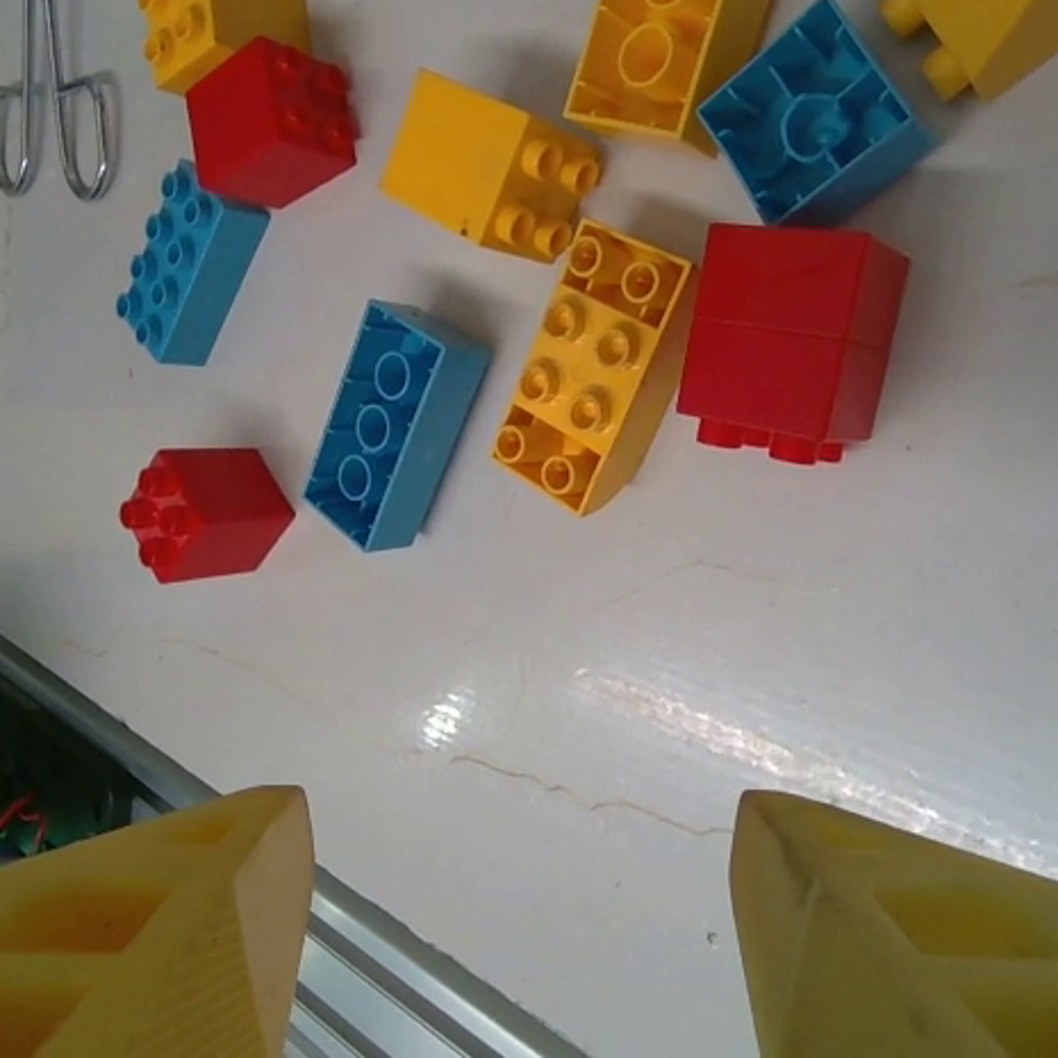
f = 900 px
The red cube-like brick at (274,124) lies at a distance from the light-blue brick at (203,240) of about 5.9cm.
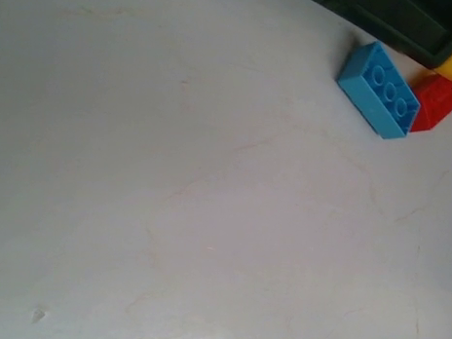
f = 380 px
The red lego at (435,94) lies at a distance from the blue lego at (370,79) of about 7.9cm.
